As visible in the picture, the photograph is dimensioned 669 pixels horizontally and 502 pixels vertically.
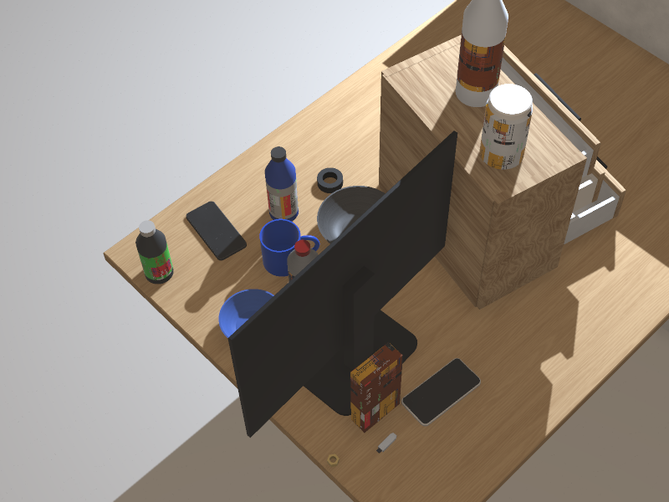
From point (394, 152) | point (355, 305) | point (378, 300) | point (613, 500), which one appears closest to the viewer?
point (355, 305)

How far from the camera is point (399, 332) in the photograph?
2.060 metres

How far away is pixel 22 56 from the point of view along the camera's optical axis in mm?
3789

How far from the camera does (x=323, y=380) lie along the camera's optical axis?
2.004 meters

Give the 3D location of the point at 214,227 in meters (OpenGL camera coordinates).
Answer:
(-0.249, 0.049, -2.215)

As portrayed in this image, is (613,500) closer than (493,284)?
No

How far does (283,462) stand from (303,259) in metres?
1.038

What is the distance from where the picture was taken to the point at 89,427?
2957 millimetres

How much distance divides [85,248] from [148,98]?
64.2 cm

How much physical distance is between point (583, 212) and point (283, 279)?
24.93 inches

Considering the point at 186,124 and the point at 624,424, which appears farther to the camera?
the point at 186,124

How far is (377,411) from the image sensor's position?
1.924 meters

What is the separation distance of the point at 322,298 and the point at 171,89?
2.090m

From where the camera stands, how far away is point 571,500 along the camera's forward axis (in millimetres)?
2809

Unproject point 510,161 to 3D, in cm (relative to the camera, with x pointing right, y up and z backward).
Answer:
(30.3, 15.5, -183.8)

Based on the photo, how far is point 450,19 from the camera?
256.7 centimetres

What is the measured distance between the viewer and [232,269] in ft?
7.098
